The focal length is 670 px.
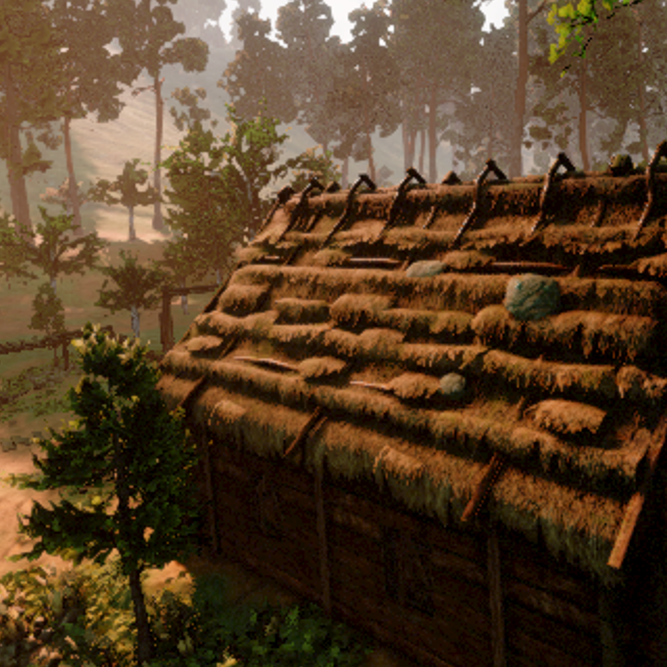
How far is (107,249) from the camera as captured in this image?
6181 centimetres

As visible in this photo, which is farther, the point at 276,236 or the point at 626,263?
the point at 276,236

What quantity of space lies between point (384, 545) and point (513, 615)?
2.72m

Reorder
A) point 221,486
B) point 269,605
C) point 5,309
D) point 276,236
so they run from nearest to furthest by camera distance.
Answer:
point 269,605 < point 221,486 < point 276,236 < point 5,309

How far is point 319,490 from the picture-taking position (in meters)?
12.8

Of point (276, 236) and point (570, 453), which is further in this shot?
point (276, 236)

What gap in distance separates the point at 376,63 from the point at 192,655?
2515 inches

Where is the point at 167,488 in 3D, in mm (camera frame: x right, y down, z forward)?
(-2810, 2660, 13120)

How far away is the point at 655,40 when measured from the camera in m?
59.7

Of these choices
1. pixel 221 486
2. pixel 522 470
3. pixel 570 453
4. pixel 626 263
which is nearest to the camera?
pixel 570 453

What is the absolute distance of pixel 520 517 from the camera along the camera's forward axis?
881 centimetres

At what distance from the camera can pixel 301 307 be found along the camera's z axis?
14812 millimetres

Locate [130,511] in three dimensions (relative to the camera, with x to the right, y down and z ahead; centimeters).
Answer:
(-360, 318, 1382)

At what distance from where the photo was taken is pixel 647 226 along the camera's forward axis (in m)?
9.83

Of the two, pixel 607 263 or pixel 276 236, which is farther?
pixel 276 236

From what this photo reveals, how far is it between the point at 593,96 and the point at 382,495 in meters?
63.0

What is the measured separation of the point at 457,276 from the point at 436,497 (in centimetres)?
406

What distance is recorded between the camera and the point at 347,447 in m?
11.5

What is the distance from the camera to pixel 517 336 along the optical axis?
10.5 m

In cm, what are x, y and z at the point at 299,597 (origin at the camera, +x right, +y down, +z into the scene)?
(-52, 505, 1422)

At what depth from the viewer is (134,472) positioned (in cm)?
1317

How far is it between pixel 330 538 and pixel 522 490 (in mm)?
5039

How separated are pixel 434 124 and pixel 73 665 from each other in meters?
69.5
